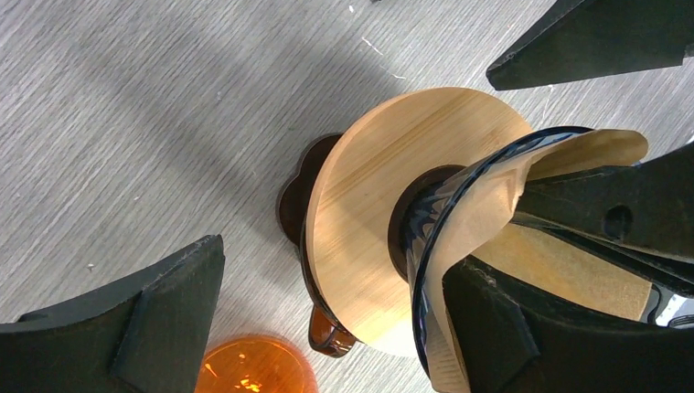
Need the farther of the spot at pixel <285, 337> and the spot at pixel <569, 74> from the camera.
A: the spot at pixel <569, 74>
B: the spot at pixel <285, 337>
B
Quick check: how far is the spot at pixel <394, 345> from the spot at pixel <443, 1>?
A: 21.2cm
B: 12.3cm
A
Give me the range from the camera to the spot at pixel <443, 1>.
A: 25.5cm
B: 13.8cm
A
